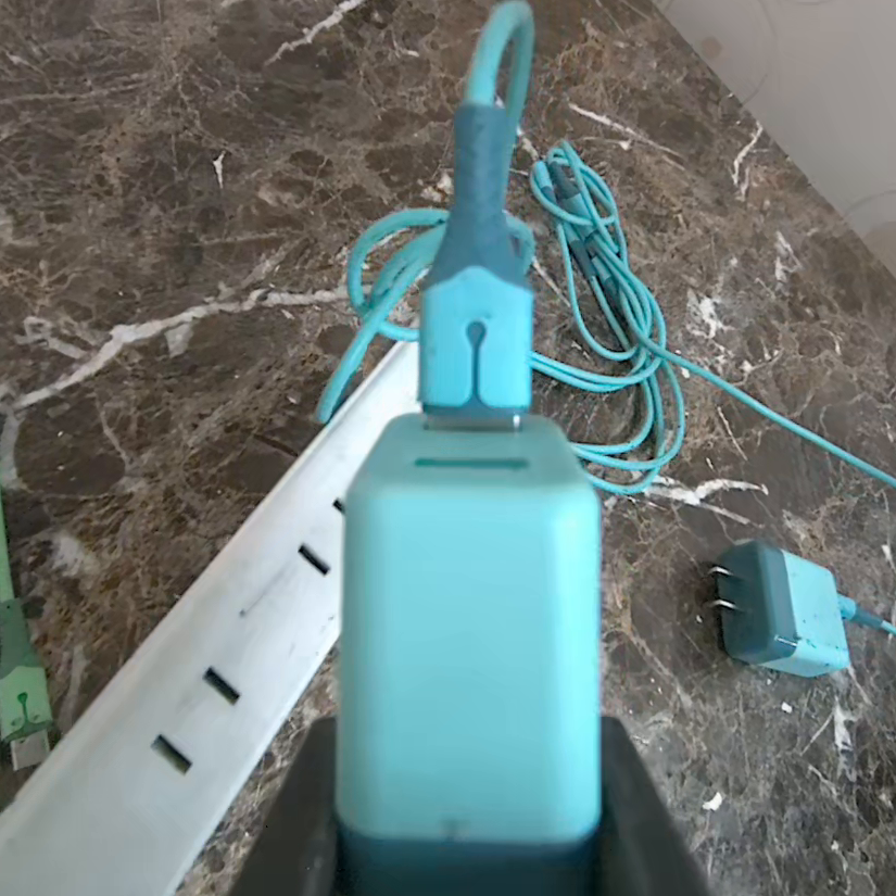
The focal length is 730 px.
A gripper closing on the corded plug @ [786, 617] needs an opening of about 52mm.
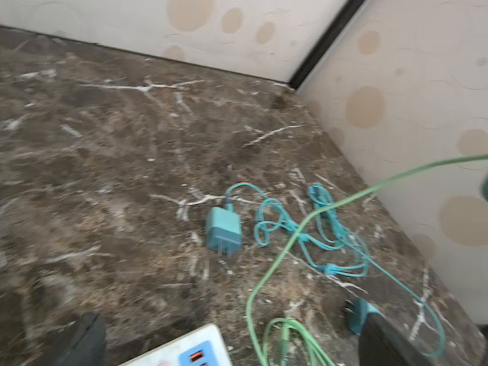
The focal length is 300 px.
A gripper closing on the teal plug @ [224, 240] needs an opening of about 45mm.
